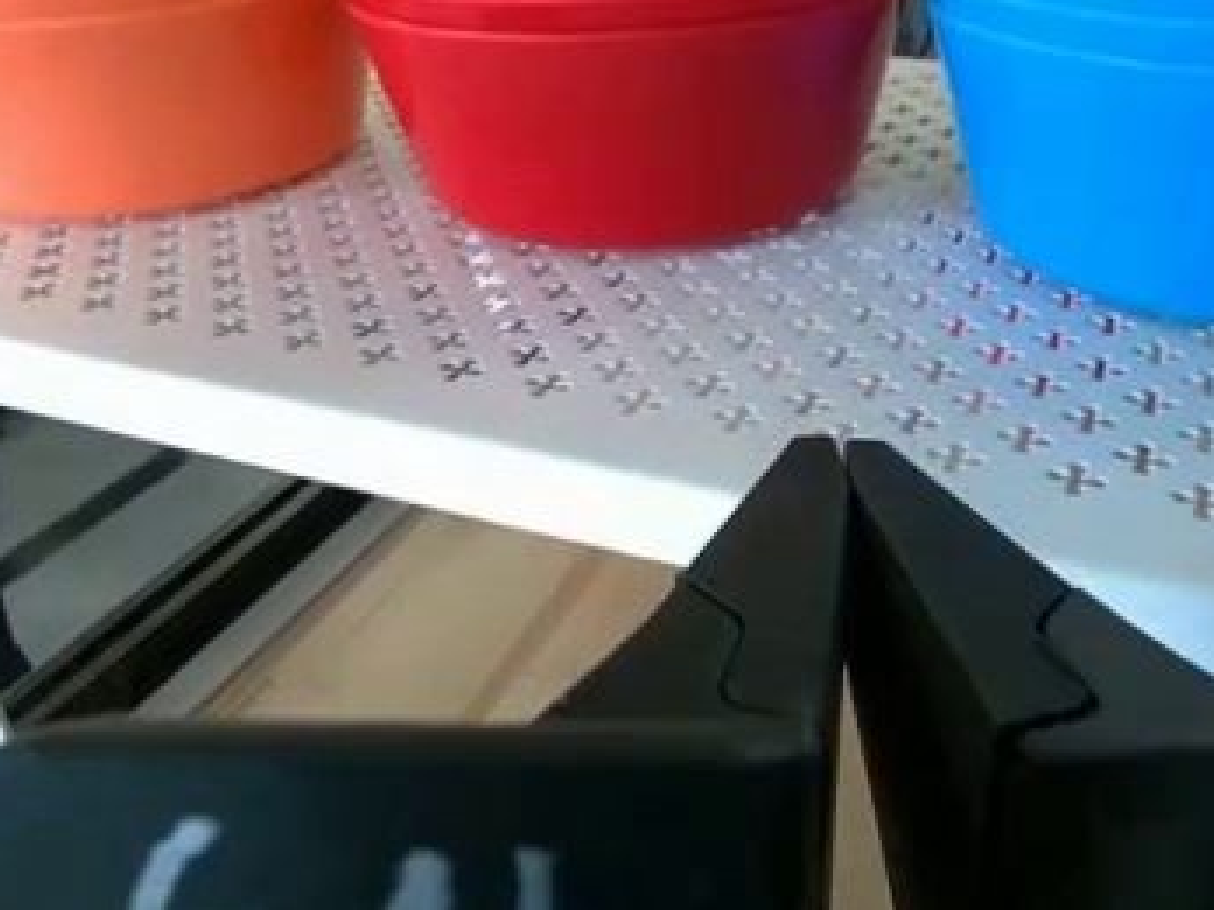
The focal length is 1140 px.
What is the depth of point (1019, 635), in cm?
6.9
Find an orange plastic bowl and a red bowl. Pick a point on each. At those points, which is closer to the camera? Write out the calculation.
Orange plastic bowl: at (152, 113), depth ≈ 24.3 cm
Red bowl: at (669, 134), depth ≈ 21.7 cm
Comparison: 21.7 < 24.3
Closer to the camera: red bowl
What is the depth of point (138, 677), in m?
0.340
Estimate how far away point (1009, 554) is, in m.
0.081
